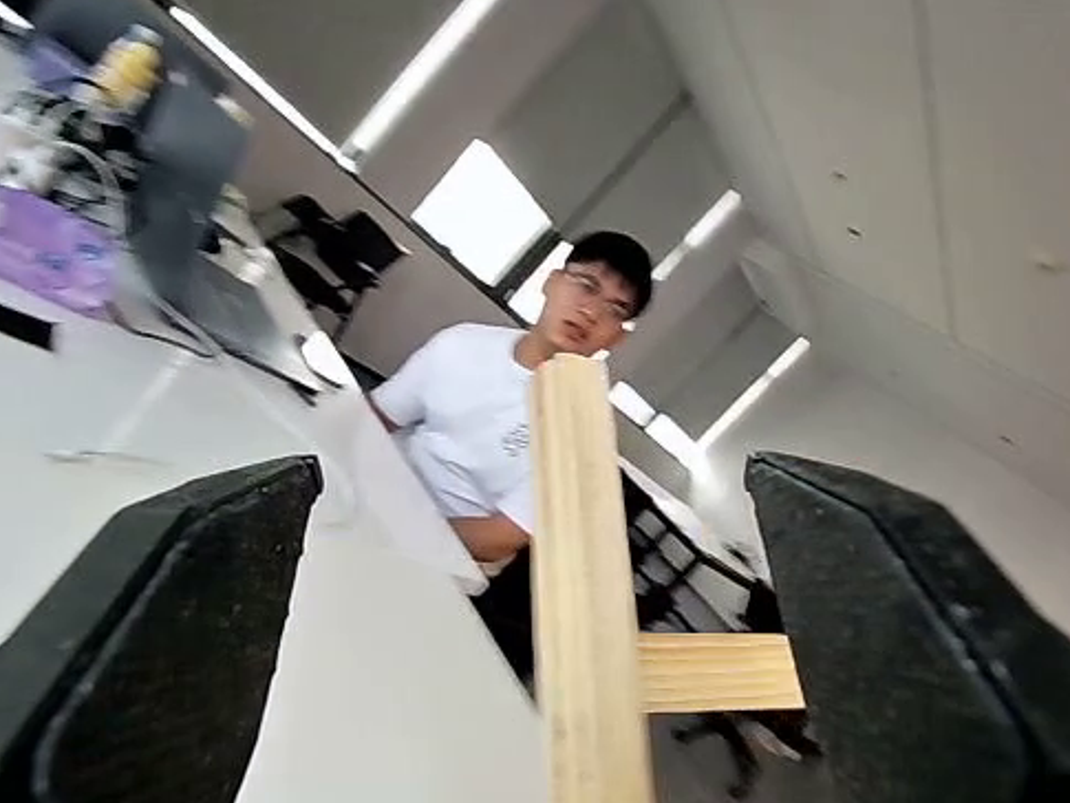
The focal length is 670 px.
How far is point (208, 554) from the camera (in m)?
0.068
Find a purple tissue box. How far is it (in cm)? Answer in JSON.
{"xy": [40, 248], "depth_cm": 61.9}
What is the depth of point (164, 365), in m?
0.706
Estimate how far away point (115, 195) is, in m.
0.809
